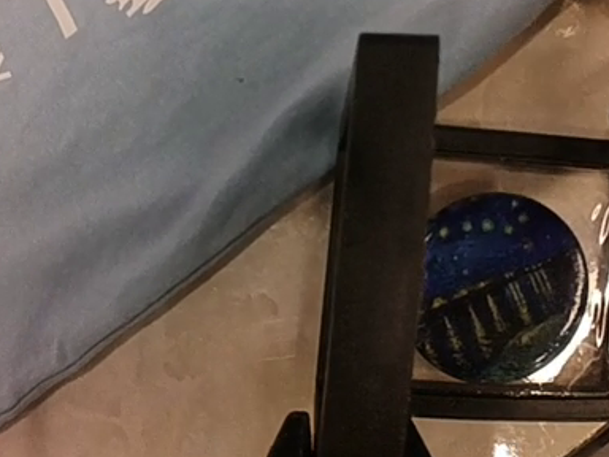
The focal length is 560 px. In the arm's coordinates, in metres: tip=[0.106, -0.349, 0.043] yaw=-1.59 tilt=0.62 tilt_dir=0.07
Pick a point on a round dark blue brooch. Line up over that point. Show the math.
Round dark blue brooch: at (505, 295)
Where the gripper would land: (346, 432)
Offset right in the picture ~ 0.035 m
Offset up in the picture ~ 0.022 m
Picture right, in the arm's axes = (cos(yaw), sin(yaw)) = (cos(-1.59), sin(-1.59)) = (-0.019, -1.000)
Picture up, in the arm's axes = (-sin(yaw), cos(yaw)) = (1.000, -0.019)
Move = offset right * picture right + offset up * picture up = 0.035 * (-0.019, -1.000) + 0.022 * (1.000, -0.019) = (0.021, -0.035) m
New position = tip + move = (0.106, -0.349) + (0.021, -0.035) = (0.127, -0.384) m
Length of the move = sqrt(0.021**2 + (-0.035)**2) = 0.041 m
Lined up before moving (within 0.02 m)? 0.041 >= 0.02, so no
